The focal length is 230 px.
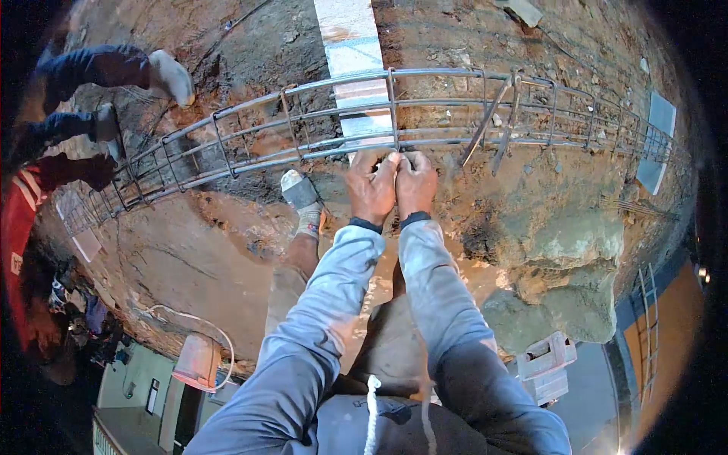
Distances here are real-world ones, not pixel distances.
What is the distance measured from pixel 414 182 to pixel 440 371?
0.280 m

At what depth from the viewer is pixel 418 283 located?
12.67 inches

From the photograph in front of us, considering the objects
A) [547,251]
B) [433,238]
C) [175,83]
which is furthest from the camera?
[547,251]

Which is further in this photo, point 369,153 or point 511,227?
point 511,227

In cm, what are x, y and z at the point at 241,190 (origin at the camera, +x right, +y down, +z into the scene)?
(-43.4, -11.6, 79.0)

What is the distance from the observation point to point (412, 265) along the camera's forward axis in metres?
0.340

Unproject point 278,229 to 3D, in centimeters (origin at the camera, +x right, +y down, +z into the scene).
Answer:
(-32.3, 2.9, 91.2)

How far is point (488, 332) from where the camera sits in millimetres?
259

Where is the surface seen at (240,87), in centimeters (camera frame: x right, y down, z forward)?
(-35.0, -40.0, 54.6)

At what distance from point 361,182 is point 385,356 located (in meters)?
0.389

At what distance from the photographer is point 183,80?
487mm

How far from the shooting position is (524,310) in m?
1.209

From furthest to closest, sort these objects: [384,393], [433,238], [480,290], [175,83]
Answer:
1. [480,290]
2. [175,83]
3. [384,393]
4. [433,238]

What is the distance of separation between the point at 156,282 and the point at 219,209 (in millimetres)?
1342

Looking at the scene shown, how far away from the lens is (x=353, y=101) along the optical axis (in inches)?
15.99

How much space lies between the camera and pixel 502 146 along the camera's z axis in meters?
0.363

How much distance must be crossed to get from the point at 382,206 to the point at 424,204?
7.1cm

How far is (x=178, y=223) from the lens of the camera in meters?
0.908

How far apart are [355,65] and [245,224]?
0.779m

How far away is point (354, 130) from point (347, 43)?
0.594ft

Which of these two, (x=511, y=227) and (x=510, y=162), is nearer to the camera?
(x=510, y=162)

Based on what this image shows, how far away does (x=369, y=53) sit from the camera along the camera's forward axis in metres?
0.344
